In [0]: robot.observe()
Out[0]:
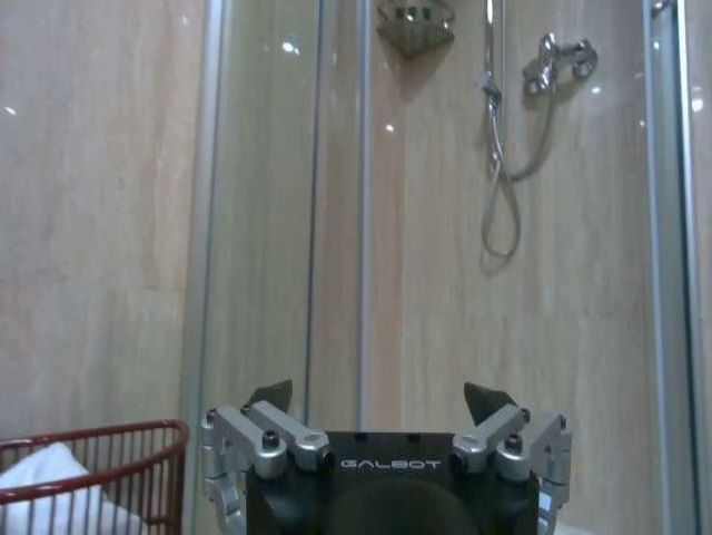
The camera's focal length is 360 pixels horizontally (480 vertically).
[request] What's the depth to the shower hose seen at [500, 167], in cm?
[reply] 122.9
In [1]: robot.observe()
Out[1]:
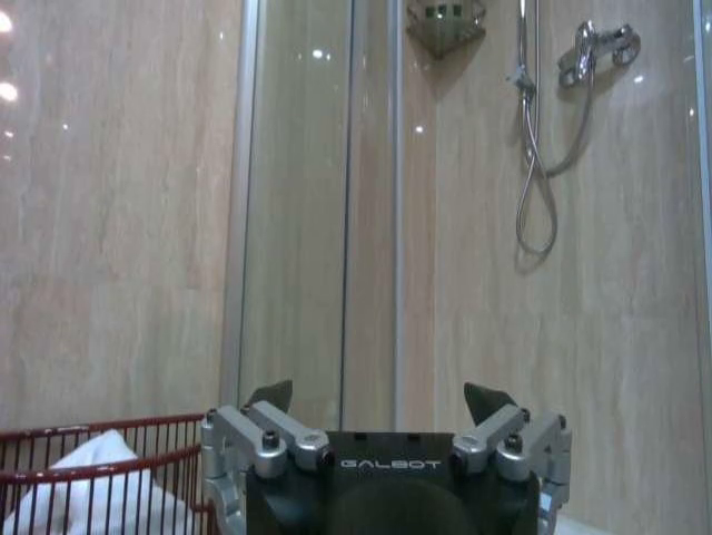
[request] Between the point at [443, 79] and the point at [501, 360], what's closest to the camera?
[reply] point at [501, 360]
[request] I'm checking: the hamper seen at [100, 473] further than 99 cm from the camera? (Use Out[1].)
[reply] Nope.
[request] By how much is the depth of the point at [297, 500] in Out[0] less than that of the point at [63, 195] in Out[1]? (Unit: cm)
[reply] 51.9
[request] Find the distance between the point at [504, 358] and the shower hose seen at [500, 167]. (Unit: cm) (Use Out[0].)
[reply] 47.9
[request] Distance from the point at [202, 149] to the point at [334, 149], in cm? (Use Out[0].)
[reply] 39.4
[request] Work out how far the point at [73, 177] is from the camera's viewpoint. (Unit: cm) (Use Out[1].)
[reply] 64.8
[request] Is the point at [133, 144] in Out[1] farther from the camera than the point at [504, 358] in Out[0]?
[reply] Nope.
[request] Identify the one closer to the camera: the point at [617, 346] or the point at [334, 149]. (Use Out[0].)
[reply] point at [334, 149]
